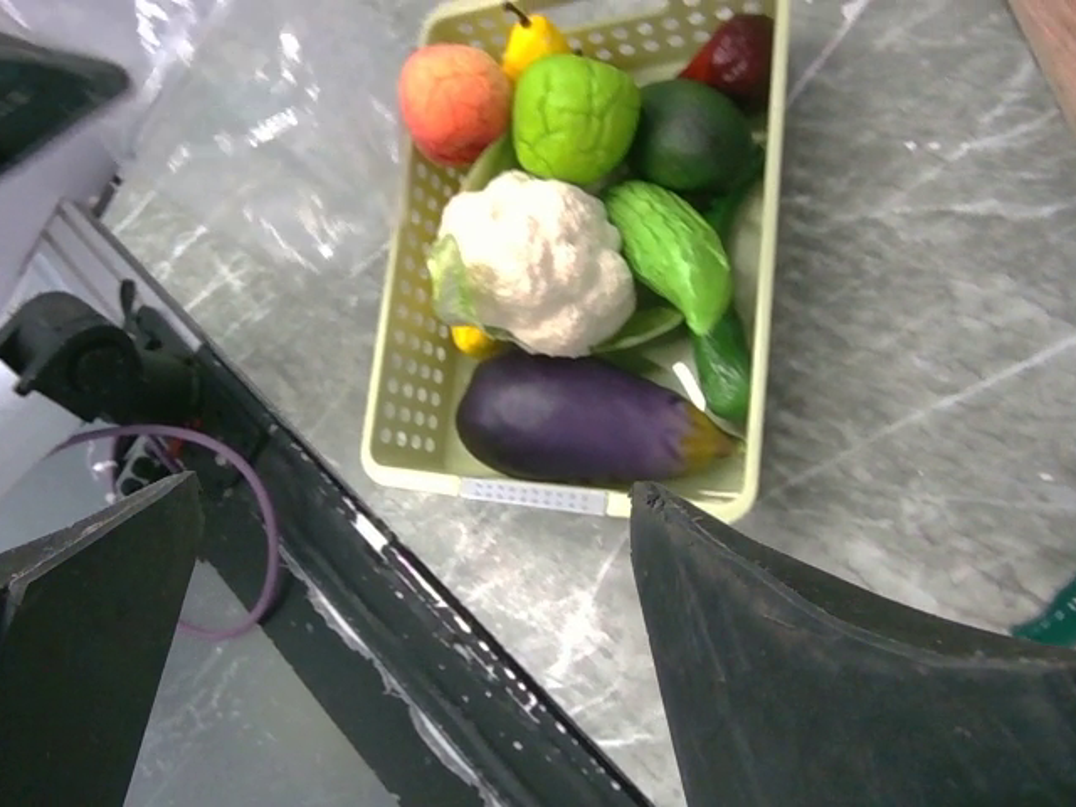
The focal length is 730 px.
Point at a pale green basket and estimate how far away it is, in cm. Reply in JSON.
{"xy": [397, 436], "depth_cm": 43.7}
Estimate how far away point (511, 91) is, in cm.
41.1
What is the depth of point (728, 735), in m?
0.10
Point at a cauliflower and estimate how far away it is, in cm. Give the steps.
Location: (532, 278)
Edge pixels: (512, 340), (564, 183)
Size in the image = sqrt((564 - 512)**2 + (340 - 183)**2) = 165 px
True size ~ 8.2 cm
Depth = focal length * true size / size in the image = 730 * 8.2 / 165 = 36.3 cm
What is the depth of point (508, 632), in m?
0.45
